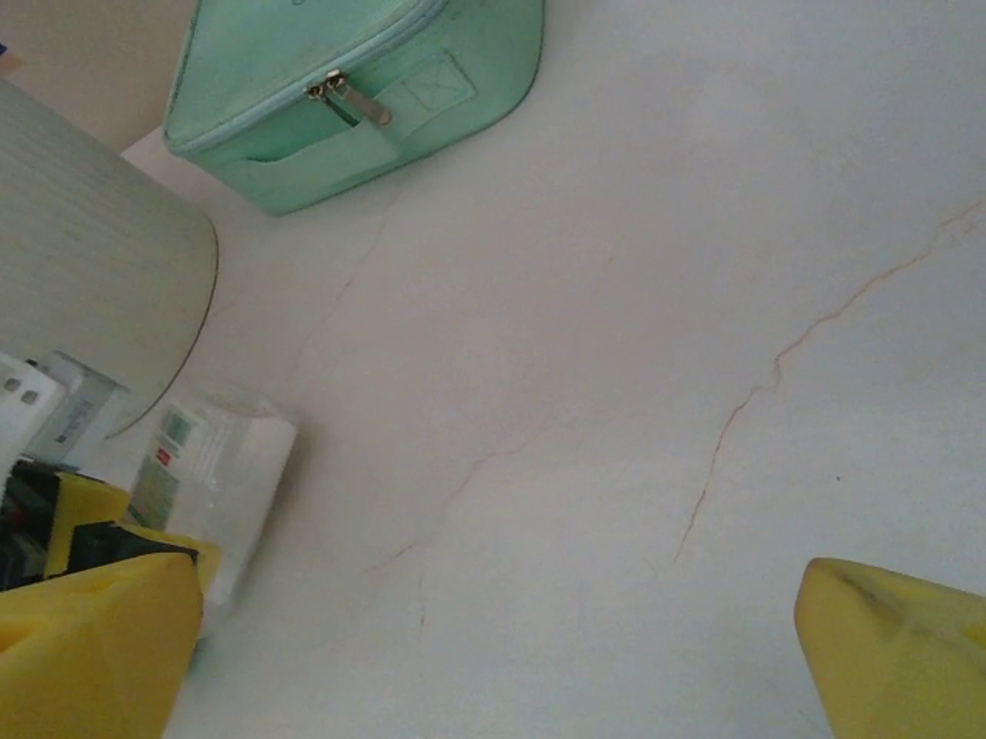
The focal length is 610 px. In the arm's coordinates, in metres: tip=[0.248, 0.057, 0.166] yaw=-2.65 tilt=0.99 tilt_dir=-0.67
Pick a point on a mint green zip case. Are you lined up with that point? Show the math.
Mint green zip case: pixel (302, 99)
Where the gripper would land if it went straight down: (720, 610)
Offset right in the image ≈ -0.173 m
Offset up in the image ≈ 0.267 m
Image right, in the arm's axes = (cos(yaw), sin(yaw)) = (cos(-2.65), sin(-2.65)) = (-0.882, -0.472)
Image up, in the arm's axes = (-sin(yaw), cos(yaw)) = (0.472, -0.882)
Move = offset right × image right + offset up × image up = -0.173 × (-0.882, -0.472) + 0.267 × (0.472, -0.882) = (0.279, -0.154) m
Target = tip + move = (0.248, 0.057) + (0.279, -0.154) = (0.527, -0.097) m
Length of the move = √(0.279² + (-0.154)²) = 0.319 m
Lined up (within 0.02 m)? 0.319 ≥ 0.02, so no
